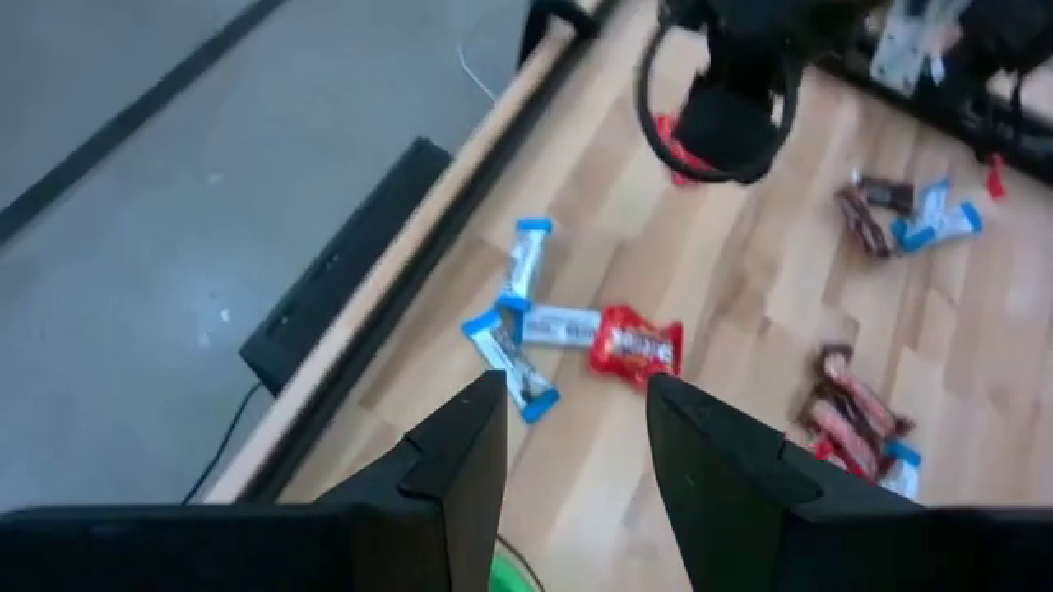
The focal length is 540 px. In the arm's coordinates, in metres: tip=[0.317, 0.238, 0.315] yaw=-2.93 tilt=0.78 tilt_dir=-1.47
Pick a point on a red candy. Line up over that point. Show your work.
Red candy: at (637, 351)
Going straight down, the gripper lands at: (500, 501)
Error right in the picture ≈ 0.108 m
Error up in the picture ≈ 0.115 m
Picture right, in the arm's axes = (cos(yaw), sin(yaw)) = (cos(-2.93), sin(-2.93)) = (-0.978, -0.210)
Picture up, in the arm's axes = (-sin(yaw), cos(yaw)) = (0.210, -0.978)
Move = error right × picture right + error up × picture up = 0.108 × (-0.978, -0.210) + 0.115 × (0.210, -0.978) = (-0.081, -0.135) m
Target = tip + move = (0.317, 0.238) + (-0.081, -0.135) = (0.236, 0.103) m
Length of the move = √((-0.081)² + (-0.135)²) = 0.157 m
Lined up before moving (within 0.02 m)? 0.157 ≥ 0.02, so no
